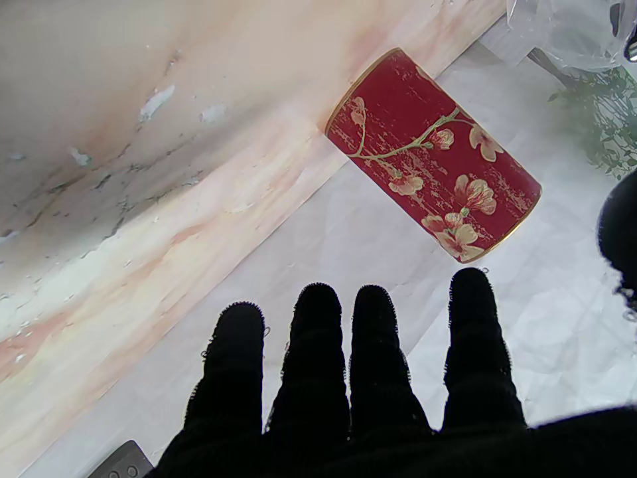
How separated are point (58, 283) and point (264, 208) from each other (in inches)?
7.90

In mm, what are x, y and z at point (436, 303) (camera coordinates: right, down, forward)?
(165, 90, 490)

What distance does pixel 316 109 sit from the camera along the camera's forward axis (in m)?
0.262

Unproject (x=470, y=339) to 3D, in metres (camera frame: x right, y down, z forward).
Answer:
(0.042, 0.028, 0.095)

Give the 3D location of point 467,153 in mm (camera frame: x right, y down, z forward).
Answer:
(119, -68, 278)

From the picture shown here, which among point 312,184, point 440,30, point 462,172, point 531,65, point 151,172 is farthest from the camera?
point 531,65

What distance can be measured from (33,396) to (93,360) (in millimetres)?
47

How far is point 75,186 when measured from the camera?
0.134 m

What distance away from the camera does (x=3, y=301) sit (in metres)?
0.154

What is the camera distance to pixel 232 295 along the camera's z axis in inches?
18.30

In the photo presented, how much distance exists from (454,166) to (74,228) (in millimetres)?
244

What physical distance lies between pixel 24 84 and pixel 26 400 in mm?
241

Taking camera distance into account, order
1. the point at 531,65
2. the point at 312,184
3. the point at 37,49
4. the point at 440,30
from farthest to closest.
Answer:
the point at 531,65
the point at 312,184
the point at 440,30
the point at 37,49

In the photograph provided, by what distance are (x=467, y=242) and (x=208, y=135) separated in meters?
0.216

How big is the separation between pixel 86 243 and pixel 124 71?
0.087 meters

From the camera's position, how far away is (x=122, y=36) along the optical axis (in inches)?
4.03

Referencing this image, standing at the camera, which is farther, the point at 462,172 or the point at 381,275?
the point at 381,275

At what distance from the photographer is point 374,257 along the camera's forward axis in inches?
20.08

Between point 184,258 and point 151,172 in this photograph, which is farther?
point 184,258

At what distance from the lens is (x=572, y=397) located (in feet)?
1.517

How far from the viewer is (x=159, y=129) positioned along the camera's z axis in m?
0.145

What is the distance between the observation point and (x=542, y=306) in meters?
0.512

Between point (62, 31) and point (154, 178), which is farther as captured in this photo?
point (154, 178)
